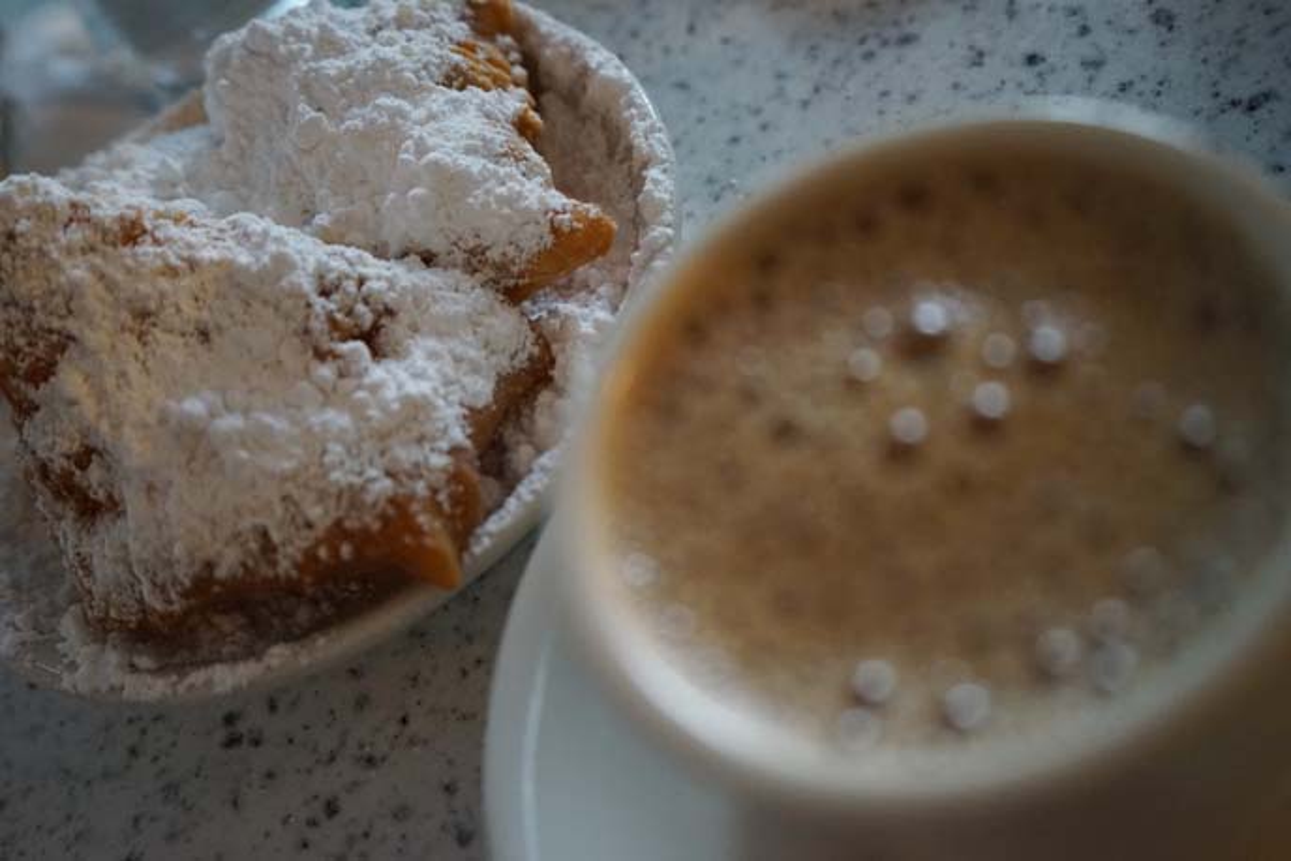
lens-to-coffee distance ... 21.5 cm
the coffee real width ... 7.8 cm
